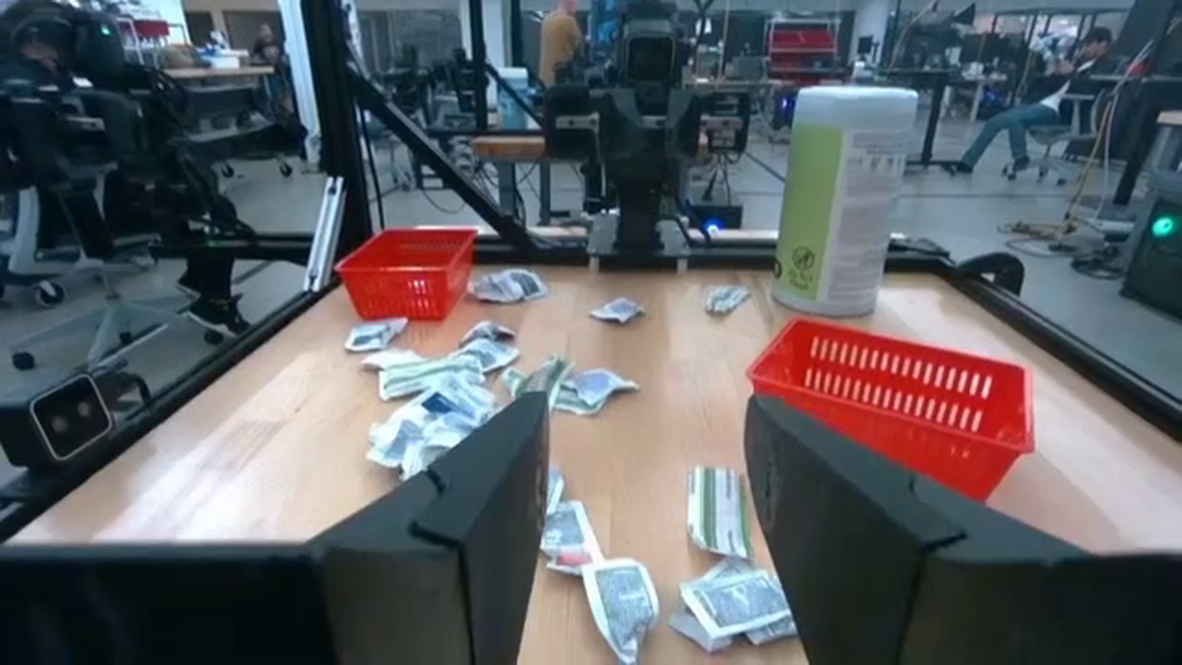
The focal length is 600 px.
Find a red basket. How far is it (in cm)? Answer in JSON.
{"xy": [929, 403], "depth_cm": 41.2}
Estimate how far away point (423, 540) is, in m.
0.058
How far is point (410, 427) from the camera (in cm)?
39.3
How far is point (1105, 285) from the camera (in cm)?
267.7
